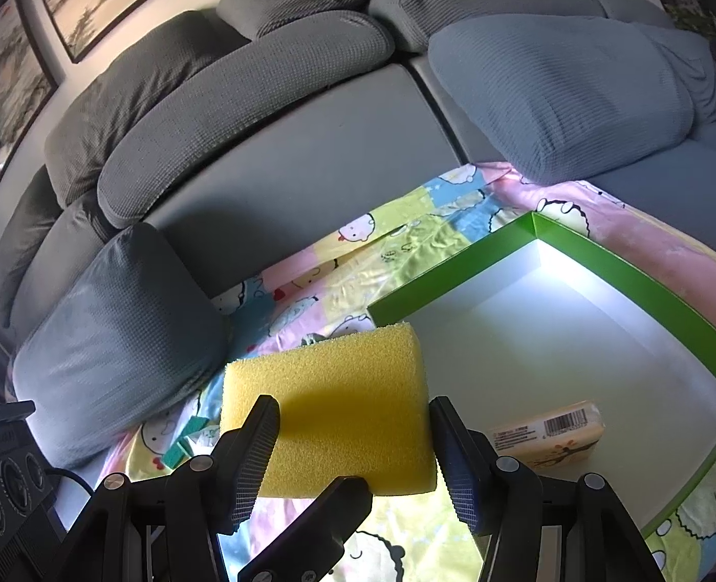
Prompt: Estimate the distance from the camera to the barcode at x=550, y=433. No need to be exact.
Response: ~140mm

Prompt: Depth to the spot at x=488, y=328, please. No need to be exact.
Response: ~286mm

Prompt: Tell me how far it is between the spot at x=216, y=292 and the barcode at x=550, y=433. No need to be exact.
Response: ~645mm

Prompt: I want to know how far the spot at x=497, y=130 is from the spot at x=201, y=305. No need to be exact.
Response: ~592mm

Prompt: So how far away from us is the spot at x=448, y=534 in this picture? No need to be exact.
Response: ~162mm

Prompt: I'm wondering how far the spot at x=394, y=422 is from the spot at x=448, y=534. No need to be exact.
Response: ~144mm

Prompt: Straight-line distance, the spot at x=375, y=237 to the spot at x=488, y=328? No need to be exact.
Response: ~334mm

Prompt: depth from camera for the spot at x=497, y=130
No need to be exact.
Response: ~434mm

